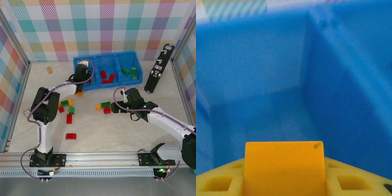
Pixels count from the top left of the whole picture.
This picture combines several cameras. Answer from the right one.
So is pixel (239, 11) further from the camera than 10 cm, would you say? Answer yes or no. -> Yes.
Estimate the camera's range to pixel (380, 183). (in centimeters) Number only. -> 6.5
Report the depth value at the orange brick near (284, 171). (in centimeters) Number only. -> 6.4
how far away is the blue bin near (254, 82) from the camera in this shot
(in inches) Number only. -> 8.3
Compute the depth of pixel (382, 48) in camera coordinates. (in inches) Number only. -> 9.4
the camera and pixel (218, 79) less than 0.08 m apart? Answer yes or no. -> No.
